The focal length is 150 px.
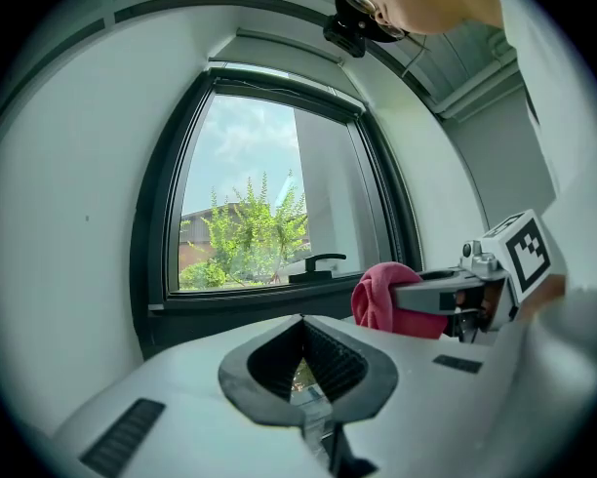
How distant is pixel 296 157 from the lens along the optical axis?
51.1 cm

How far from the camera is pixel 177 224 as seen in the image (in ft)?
0.938

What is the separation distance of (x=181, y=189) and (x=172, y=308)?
27.7 cm

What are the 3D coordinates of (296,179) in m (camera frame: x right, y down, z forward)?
(-0.009, -0.212, 0.496)

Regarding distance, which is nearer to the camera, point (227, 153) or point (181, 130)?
point (181, 130)

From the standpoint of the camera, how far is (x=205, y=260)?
0.332 metres

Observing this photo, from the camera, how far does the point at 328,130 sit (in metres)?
0.622

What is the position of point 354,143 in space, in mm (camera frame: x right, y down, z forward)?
(268, -460, 610)

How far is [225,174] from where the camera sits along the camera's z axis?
395 millimetres

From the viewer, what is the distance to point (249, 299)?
0.838 ft

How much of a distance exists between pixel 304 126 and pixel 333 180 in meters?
0.291

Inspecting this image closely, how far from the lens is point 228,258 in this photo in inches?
14.21

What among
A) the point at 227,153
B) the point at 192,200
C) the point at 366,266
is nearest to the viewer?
the point at 192,200

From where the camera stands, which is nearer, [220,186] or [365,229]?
[220,186]

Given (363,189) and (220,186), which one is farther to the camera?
(363,189)

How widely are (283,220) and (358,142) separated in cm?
53.2

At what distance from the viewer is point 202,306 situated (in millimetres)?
218

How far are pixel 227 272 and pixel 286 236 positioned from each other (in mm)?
194

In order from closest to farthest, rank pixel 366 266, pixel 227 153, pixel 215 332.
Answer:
1. pixel 215 332
2. pixel 227 153
3. pixel 366 266

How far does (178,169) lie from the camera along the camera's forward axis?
0.867ft

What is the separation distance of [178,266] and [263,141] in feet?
1.573

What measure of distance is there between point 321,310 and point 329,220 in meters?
0.315

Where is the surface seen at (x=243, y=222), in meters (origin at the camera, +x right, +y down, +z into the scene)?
(-0.154, -0.045, 0.396)
